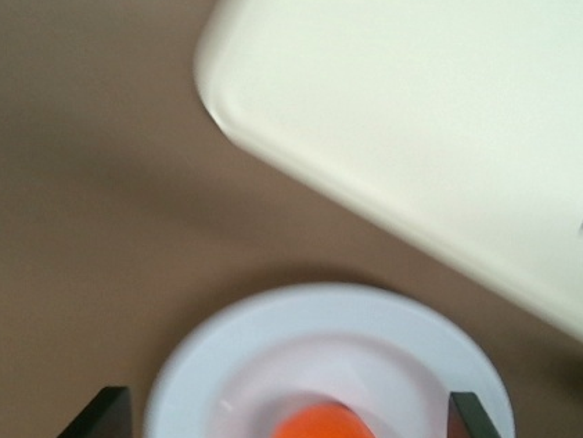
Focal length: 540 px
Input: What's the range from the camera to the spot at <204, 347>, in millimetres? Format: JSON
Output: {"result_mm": 321}
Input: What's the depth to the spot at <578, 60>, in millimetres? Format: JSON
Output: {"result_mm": 276}
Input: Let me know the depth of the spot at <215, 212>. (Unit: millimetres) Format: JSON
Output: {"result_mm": 317}
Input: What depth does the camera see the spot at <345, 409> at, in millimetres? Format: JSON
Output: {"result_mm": 336}
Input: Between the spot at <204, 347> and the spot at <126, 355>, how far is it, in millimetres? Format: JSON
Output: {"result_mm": 59}
